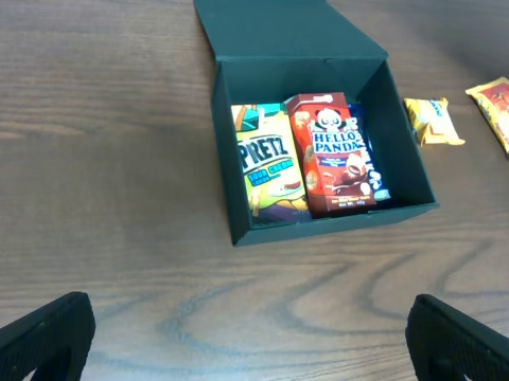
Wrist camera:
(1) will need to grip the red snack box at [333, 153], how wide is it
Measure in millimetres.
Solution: About 75mm, judging by the image.
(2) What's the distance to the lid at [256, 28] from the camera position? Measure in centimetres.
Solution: It's roughly 41.2cm from the lens.
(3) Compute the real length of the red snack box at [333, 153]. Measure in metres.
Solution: I'd put the red snack box at [333, 153] at 0.136m.
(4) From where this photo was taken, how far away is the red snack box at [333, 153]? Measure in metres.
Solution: Roughly 0.373m from the viewpoint.
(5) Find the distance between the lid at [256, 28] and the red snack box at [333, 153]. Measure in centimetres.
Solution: I'd say 18.1cm.
